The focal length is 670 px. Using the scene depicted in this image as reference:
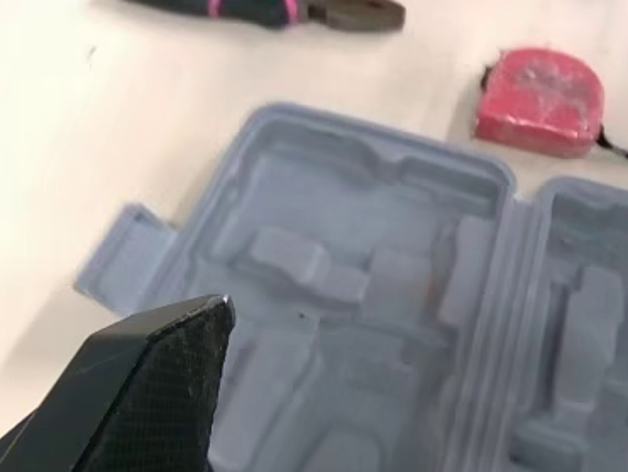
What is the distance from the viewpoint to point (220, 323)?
0.323 feet

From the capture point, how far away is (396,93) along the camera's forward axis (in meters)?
0.34

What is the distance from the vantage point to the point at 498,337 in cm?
23.3

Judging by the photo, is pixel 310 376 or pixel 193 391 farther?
pixel 310 376

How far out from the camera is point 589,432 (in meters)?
0.22

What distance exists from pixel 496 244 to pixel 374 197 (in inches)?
2.41

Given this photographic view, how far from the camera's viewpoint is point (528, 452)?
0.718 feet

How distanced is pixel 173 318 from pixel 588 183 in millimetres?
230

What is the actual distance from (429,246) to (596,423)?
97 millimetres

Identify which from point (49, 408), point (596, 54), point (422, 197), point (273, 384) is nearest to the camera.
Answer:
point (49, 408)

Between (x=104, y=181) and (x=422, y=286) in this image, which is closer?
(x=422, y=286)

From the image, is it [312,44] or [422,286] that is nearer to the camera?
[422,286]

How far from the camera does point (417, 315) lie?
0.25 m

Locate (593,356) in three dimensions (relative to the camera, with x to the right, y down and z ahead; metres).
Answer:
(0.103, 0.044, 0.231)

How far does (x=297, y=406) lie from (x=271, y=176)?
0.362 ft

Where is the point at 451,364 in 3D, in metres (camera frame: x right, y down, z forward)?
(0.050, 0.047, 0.237)

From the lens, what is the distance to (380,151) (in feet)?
0.96

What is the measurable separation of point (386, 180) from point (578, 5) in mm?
191

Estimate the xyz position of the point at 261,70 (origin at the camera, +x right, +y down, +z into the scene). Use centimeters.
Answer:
(-2.6, -8.5, 35.1)

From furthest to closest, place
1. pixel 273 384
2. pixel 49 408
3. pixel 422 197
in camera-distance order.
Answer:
pixel 422 197, pixel 273 384, pixel 49 408

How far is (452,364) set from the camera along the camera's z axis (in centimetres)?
23.6

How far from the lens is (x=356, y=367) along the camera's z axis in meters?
0.24

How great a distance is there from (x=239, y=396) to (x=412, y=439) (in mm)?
61
